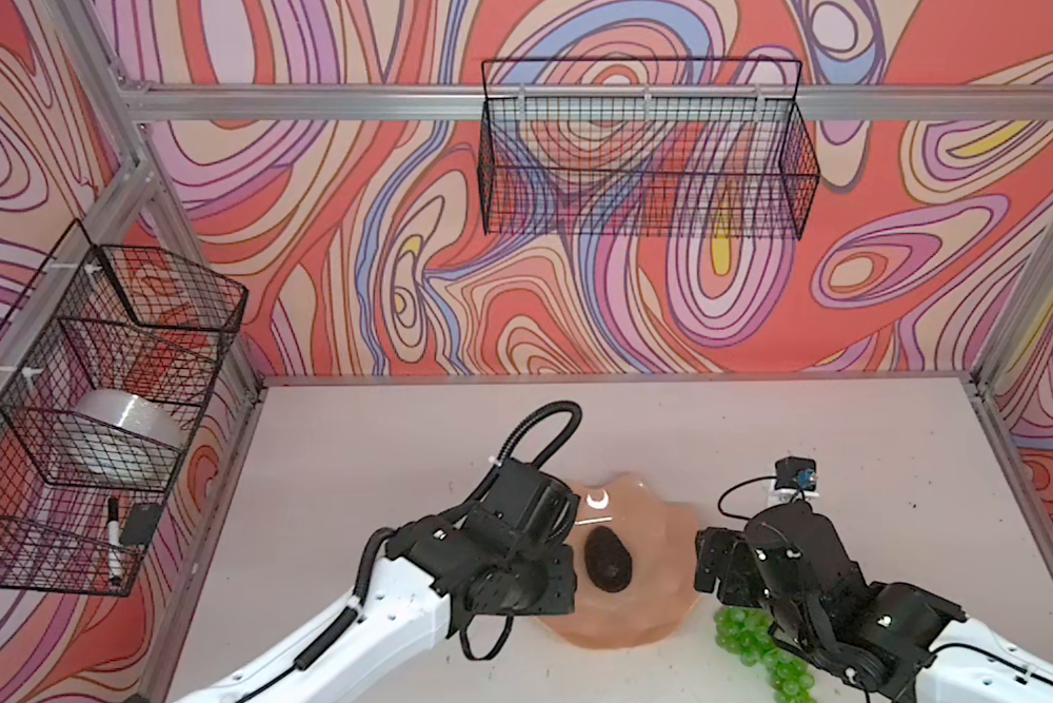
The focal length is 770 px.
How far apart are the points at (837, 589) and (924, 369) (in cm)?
81.4
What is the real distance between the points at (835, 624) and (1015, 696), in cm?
13.1
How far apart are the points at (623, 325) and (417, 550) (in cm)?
71.8
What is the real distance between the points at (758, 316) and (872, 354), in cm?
21.4
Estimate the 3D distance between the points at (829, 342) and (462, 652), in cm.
83.9
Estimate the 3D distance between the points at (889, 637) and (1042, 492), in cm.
73.9
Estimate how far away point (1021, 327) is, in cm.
119.4
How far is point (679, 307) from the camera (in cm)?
118.8
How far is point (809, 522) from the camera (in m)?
0.603
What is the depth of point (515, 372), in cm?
127.4
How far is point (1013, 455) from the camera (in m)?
1.215
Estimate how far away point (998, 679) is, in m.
0.515
